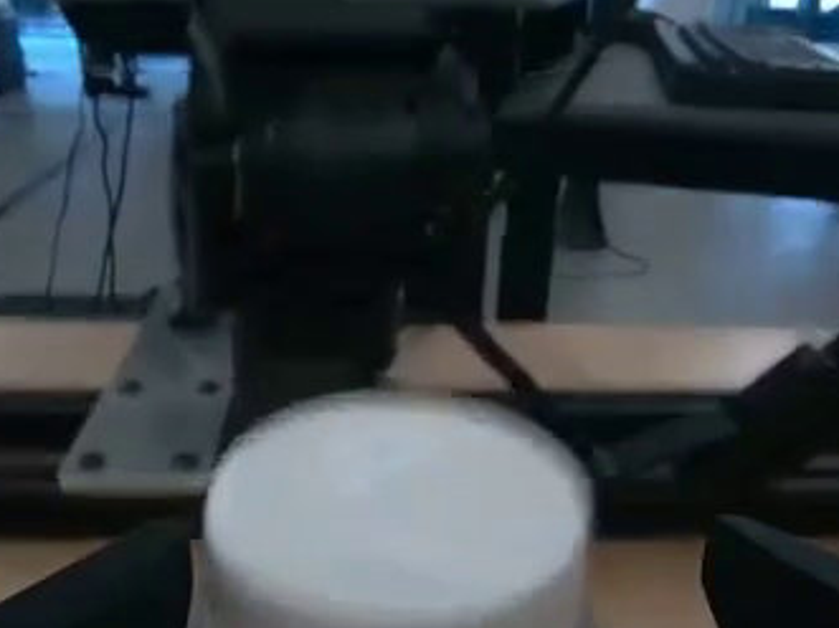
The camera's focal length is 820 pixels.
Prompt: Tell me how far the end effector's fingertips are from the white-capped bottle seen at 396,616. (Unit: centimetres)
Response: 2.8 centimetres

